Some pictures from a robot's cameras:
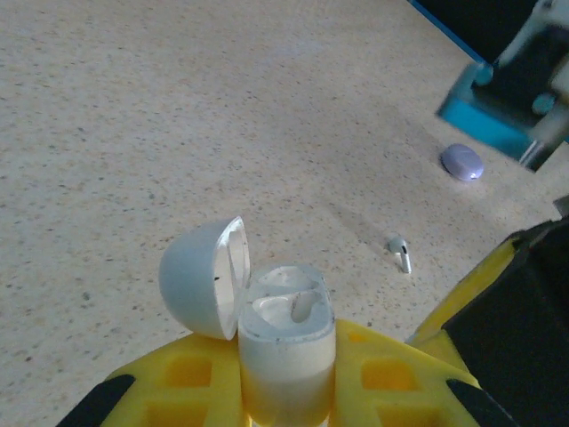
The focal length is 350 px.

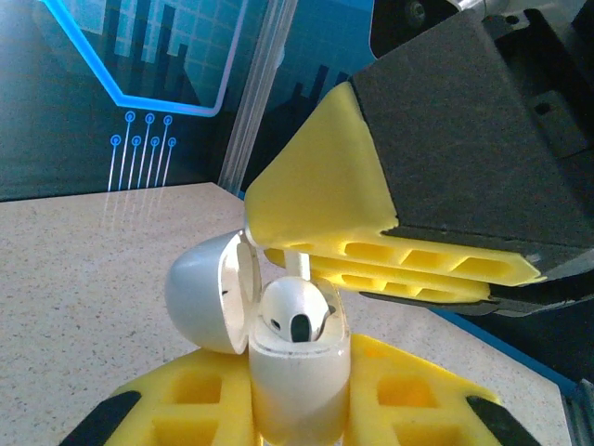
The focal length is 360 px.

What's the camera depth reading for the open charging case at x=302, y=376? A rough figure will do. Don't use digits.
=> Six centimetres
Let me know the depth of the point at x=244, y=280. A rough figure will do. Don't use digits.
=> Eight centimetres
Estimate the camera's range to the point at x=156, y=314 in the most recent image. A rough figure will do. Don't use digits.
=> Thirty-seven centimetres
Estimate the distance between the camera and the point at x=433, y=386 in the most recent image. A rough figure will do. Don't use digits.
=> Six centimetres
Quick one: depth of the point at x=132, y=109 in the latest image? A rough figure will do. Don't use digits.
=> Fifty-six centimetres
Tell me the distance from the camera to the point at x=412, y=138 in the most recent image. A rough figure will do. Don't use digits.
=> Seven centimetres
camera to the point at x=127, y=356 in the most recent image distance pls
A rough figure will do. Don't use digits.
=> Thirty-two centimetres
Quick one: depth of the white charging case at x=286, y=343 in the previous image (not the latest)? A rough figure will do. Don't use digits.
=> Six centimetres
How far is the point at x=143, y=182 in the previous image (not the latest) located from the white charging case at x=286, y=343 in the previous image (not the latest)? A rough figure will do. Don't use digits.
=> Twenty-four centimetres
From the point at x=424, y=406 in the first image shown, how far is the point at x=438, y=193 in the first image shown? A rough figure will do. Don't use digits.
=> Thirty-six centimetres
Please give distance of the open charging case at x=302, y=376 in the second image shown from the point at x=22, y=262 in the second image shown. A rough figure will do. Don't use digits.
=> Forty-three centimetres
